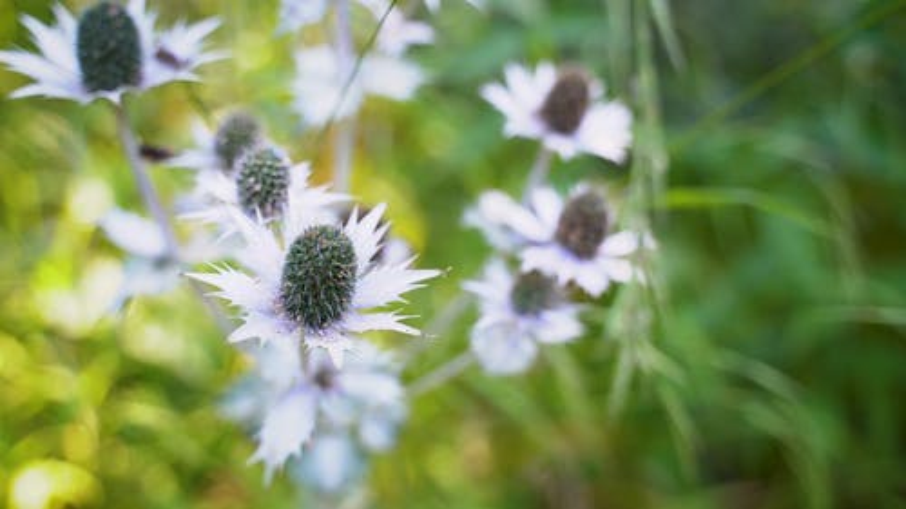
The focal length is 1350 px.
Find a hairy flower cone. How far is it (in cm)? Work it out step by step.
Position in the image: (318, 278)
Endpoints: (308, 326), (328, 227)
Apparent size = √((328 − 308)² + (326 − 227)²) = 101 px
Real size ≈ 2.7 cm
Distance from the camera = focal length × real size ÷ apparent size = 1350 × 2.7 ÷ 101 = 36.1 cm
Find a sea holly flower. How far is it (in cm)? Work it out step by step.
Position in the image: (316, 279)
Endpoints: (192, 276), (435, 276)
Apparent size = 435 − 192 = 243 px
Real size ≈ 6.3 cm
Distance from the camera = focal length × real size ÷ apparent size = 1350 × 6.3 ÷ 243 = 35.0 cm
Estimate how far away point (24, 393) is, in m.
0.526
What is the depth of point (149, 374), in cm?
56.8
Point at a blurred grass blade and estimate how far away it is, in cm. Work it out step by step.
Position in the image: (743, 200)
Endpoints: (667, 191), (832, 229)
Apparent size = √((832 − 667)² + (229 − 191)²) = 169 px
Real size ≈ 5.7 cm
Distance from the camera = focal length × real size ÷ apparent size = 1350 × 5.7 ÷ 169 = 45.5 cm
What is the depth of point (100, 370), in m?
0.545
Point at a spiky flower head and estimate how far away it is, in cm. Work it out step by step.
Position in the image: (562, 111)
Endpoints: (488, 84), (631, 138)
Apparent size = √((631 − 488)² + (138 − 84)²) = 153 px
Real size ≈ 5.0 cm
Distance from the camera = focal length × real size ÷ apparent size = 1350 × 5.0 ÷ 153 = 44.1 cm
